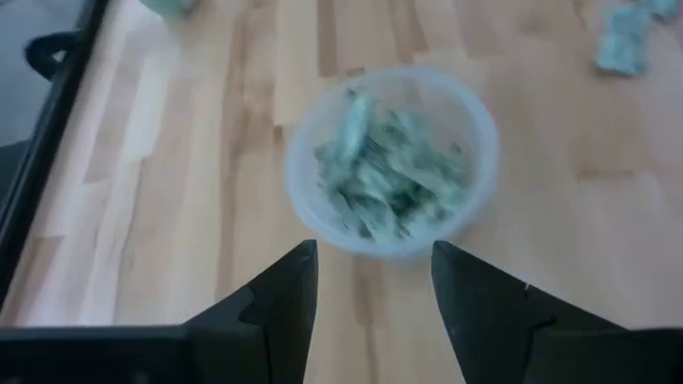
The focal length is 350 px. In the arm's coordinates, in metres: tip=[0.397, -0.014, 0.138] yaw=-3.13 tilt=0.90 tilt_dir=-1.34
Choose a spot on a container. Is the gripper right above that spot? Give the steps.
Container: at (416, 90)
Where the gripper would land: (415, 323)
Gap right in the picture ≈ 0.020 m
Gap up in the picture ≈ 0.115 m
Picture right, in the arm's axes = (cos(yaw), sin(yaw)) = (cos(-3.13), sin(-3.13)) = (-1.000, -0.012)
Picture up, in the arm's axes = (-sin(yaw), cos(yaw)) = (0.012, -1.000)
Move = gap right * picture right + gap up * picture up = 0.020 * (-1.000, -0.012) + 0.115 * (0.012, -1.000) = (-0.019, -0.115) m
New position = tip + move = (0.397, -0.014) + (-0.019, -0.115) = (0.378, -0.129) m
Distance to move = sqrt((-0.019)^2 + (-0.115)^2) = 0.117 m
Lined up (within 0.02 m)? 0.117 >= 0.02, so no
